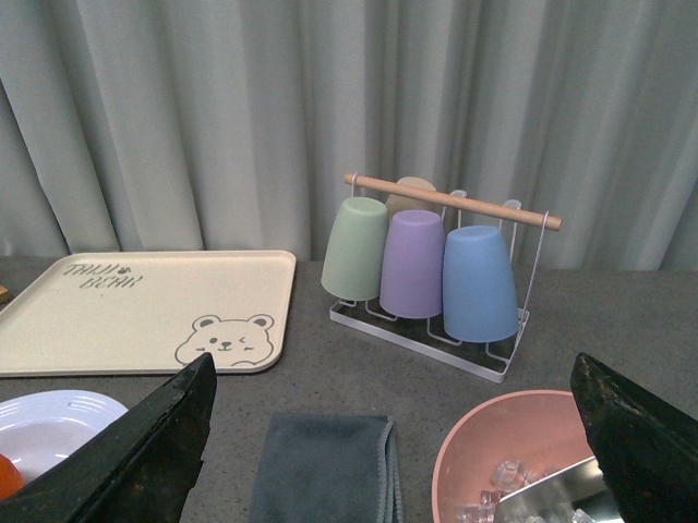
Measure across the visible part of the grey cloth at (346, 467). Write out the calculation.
Real size ~ 12.2 cm
Opposite edges: (257, 467), (398, 467)
Size in the image = 398 - 257 = 141 px
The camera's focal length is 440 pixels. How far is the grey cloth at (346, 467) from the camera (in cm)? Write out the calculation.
Distance = focal length * real size / size in the image = 440 * 12.2 / 141 = 38.1 cm
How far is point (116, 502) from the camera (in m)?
0.065
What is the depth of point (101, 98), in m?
0.578
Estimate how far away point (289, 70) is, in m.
0.579
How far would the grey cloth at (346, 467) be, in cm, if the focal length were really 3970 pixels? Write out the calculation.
Distance = focal length * real size / size in the image = 3970 * 12.2 / 141 = 343.5 cm
